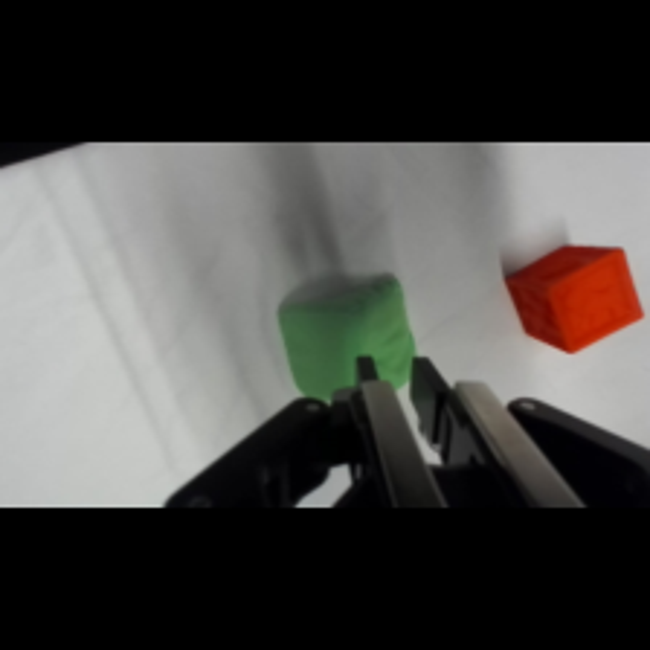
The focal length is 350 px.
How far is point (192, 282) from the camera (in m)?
0.268
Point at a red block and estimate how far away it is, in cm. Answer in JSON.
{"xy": [573, 300], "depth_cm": 24.3}
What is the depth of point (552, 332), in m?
0.259
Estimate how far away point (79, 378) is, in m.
0.281
